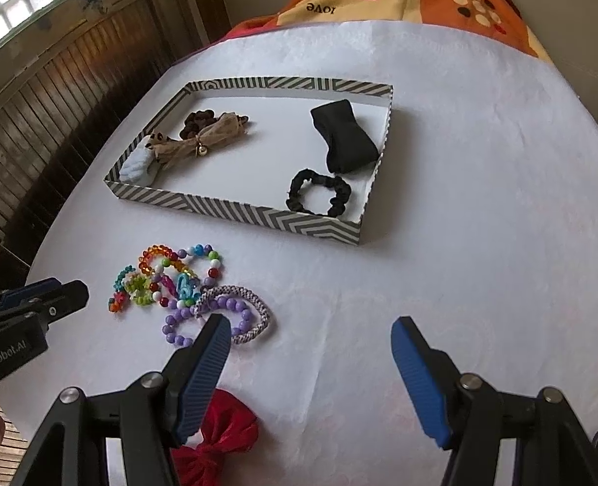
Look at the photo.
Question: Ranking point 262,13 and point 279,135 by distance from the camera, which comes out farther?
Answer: Point 262,13.

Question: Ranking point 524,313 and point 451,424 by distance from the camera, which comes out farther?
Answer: Point 524,313.

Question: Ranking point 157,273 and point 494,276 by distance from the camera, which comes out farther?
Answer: Point 157,273.

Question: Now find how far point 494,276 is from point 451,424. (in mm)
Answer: 218 millimetres.

